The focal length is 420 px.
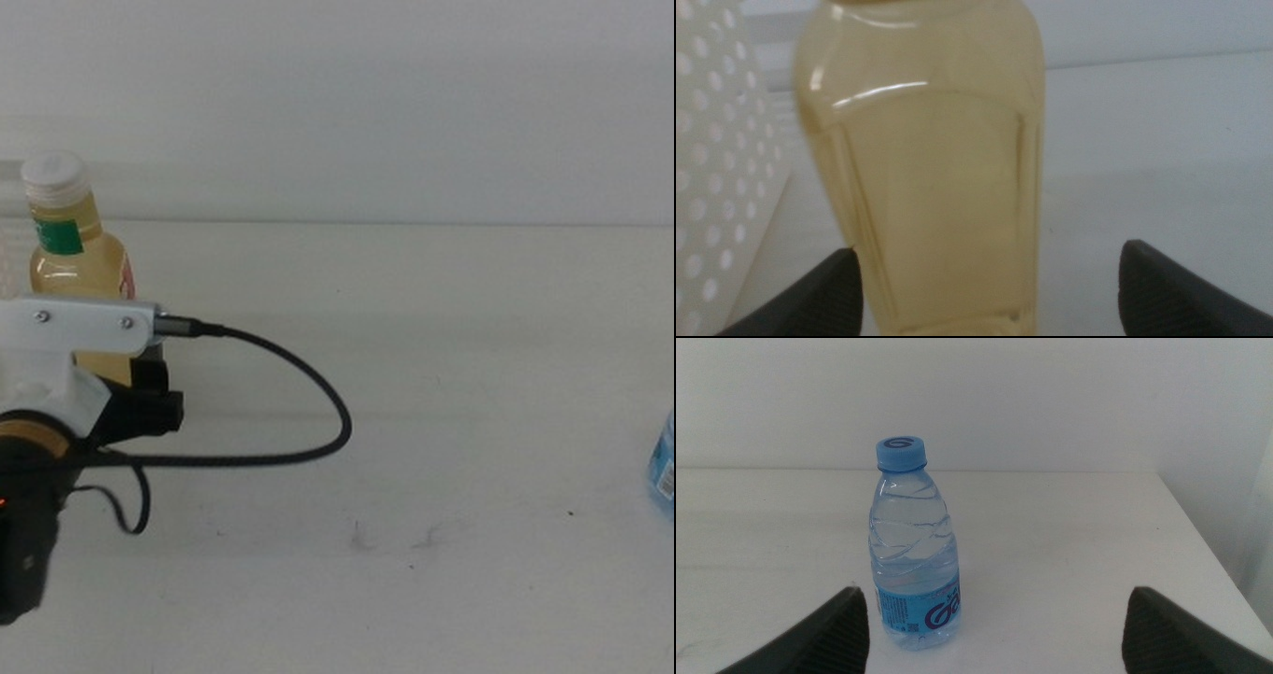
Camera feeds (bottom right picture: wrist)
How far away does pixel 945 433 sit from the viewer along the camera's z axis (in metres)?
0.62

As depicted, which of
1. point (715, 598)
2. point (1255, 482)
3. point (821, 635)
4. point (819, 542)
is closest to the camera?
point (821, 635)

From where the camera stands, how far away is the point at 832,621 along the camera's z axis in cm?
9.5

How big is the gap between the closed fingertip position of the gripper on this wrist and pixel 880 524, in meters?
0.18

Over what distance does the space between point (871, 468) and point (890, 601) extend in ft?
1.29

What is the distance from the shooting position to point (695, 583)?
0.41 m

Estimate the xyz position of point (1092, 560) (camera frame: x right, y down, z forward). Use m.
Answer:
(0.129, 0.055, 0.439)

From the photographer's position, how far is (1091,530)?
0.49 metres

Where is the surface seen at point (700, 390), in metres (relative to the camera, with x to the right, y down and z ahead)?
(-0.390, -0.172, 0.616)

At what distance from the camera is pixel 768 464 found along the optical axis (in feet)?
2.19

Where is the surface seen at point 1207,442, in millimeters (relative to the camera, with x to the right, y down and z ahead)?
(342, -95, 606)

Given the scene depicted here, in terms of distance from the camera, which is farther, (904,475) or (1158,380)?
(1158,380)

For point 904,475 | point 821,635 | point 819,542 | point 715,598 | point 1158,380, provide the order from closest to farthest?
1. point 821,635
2. point 904,475
3. point 715,598
4. point 819,542
5. point 1158,380

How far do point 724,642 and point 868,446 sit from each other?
365 mm

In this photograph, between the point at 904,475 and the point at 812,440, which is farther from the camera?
the point at 812,440

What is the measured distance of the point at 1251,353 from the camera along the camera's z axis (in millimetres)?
544

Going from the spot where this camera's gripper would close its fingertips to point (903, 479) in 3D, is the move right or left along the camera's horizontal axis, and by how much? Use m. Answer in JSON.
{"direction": "left", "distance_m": 0.050}

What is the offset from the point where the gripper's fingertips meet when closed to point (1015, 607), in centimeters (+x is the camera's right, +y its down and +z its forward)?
(3.5, 5.6, 25.8)

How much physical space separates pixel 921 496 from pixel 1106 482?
407mm

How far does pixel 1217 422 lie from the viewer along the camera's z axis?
59.2 centimetres

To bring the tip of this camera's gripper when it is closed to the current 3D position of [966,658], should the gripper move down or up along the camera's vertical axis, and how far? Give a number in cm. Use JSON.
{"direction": "down", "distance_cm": 8.4}

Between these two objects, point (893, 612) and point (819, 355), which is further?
point (819, 355)

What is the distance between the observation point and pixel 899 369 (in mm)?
584

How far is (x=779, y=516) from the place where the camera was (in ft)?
1.75

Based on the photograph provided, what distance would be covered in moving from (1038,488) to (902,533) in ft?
1.15

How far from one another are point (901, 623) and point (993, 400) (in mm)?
380

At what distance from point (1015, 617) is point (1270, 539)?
0.45 metres
